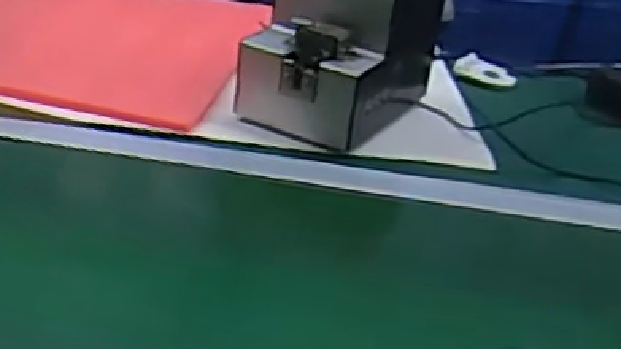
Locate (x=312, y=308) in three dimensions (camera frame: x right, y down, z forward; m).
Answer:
(0.002, 0.204, 1.363)

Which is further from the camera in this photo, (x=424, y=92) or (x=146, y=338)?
(x=146, y=338)

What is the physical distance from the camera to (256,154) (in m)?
0.844

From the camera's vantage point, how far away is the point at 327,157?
33.25 inches

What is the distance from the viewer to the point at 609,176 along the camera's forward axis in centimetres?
89.8

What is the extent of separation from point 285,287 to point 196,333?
178 mm

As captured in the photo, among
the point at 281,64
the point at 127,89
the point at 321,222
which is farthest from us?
the point at 321,222

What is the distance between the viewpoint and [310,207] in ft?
4.451

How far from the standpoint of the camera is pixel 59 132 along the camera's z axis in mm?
850

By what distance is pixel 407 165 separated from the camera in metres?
0.845

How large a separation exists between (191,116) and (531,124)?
34.7 cm

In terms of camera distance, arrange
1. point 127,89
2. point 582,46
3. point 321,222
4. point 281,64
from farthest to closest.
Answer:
point 321,222 → point 582,46 → point 127,89 → point 281,64

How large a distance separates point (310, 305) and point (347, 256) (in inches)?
3.97

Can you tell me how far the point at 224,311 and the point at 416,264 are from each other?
0.329 metres

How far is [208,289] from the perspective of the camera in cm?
141.7

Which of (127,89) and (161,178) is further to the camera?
(161,178)

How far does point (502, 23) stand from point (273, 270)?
492 millimetres

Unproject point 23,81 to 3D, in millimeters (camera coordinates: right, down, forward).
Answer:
(-301, -98, 928)

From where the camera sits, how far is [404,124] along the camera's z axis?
0.916m

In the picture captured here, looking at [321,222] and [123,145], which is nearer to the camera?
[123,145]

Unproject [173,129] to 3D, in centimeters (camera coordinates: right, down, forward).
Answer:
(-12.8, -4.2, 83.8)

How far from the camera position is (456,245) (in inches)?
49.57

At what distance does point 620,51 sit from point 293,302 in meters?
0.579
